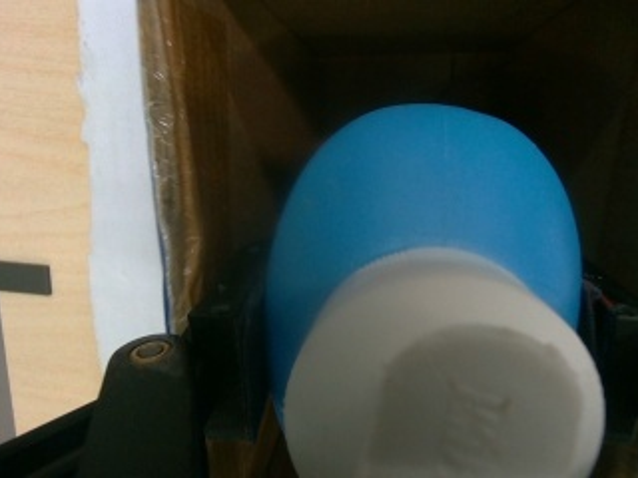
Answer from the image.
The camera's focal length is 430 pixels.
What is the distance between the camera and the surface at (535,44)? Answer in a sentence.
Answer: The surface at (535,44) sits about 16.9 cm away.
the depth at the surface at (603,301)? Tell me briefly.
Answer: About 7.0 cm.
For this image, determine the depth of the surface at (549,22). Answer in a sentence.
Answer: The surface at (549,22) sits about 15.1 cm away.
What's the distance between the surface at (603,301) and the surface at (172,263)? Answer in a sentence.
Answer: That's roughly 7.8 cm.
How far does the camera sit from the surface at (60,351)? Tell me briefly.
Answer: Approximately 31.5 cm.
